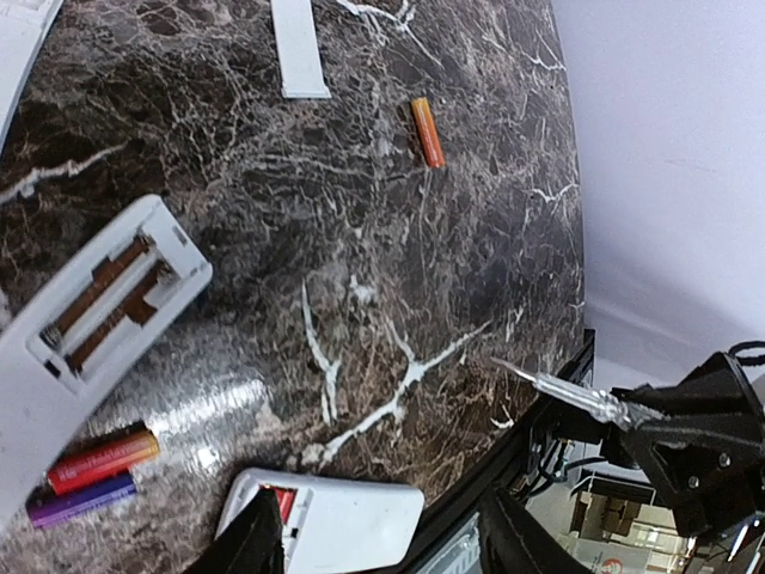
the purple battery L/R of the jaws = Left
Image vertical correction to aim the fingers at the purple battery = Down
